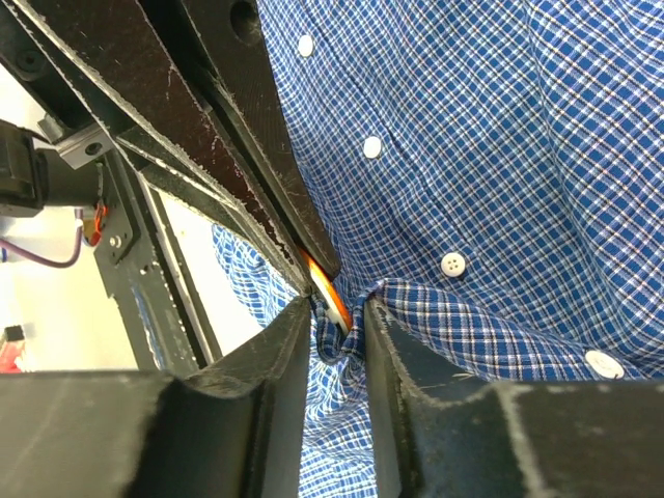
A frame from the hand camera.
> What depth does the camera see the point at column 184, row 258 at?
40.0 centimeters
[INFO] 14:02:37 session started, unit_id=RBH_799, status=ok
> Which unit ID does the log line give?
The log line gives the unit ID RBH_799.
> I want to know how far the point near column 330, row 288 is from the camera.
12.8 centimeters
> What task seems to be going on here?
Robot grippers seem to be handling a piece of clothing, perhaps to fold or straighten it.
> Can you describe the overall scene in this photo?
A blue and white checked garment with pale buttons lies on a light surface, and dark gripper fingers at the bottom edge are close to a bunched-up fold of it. Another dark mechanical arm or gripper reaches in from the upper left to the same fold. Some cables and a small red item are visible at the left.
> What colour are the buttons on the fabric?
The buttons are white or off-white.
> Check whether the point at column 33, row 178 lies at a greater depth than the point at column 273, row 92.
yes
